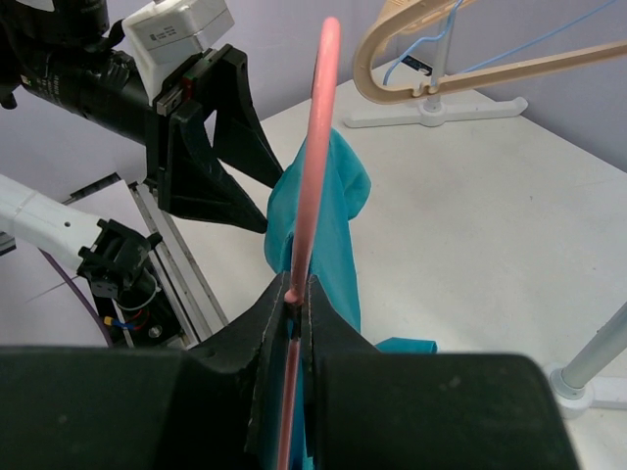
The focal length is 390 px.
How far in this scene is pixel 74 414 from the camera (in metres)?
0.030

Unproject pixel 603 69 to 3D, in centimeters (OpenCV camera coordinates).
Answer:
(47.9, -28.3, 62.6)

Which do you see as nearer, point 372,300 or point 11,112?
point 372,300

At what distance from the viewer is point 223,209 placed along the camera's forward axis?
301mm

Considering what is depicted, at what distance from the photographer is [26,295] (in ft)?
2.089

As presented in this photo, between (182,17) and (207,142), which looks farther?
(207,142)

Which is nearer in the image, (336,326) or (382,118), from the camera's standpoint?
(336,326)

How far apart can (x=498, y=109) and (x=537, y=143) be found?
108 millimetres

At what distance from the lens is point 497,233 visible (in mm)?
611

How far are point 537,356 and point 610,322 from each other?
16.9 centimetres

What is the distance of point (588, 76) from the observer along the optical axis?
652 mm

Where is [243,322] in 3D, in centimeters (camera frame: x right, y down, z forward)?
(-1.7, 2.0, 9.4)

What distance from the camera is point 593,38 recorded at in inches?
24.42

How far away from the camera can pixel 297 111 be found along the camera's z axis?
2.852 feet

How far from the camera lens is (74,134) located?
2.283 ft

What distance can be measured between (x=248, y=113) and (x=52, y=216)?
315 mm

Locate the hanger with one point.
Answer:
(318, 128)

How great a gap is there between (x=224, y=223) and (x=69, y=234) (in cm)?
27.6
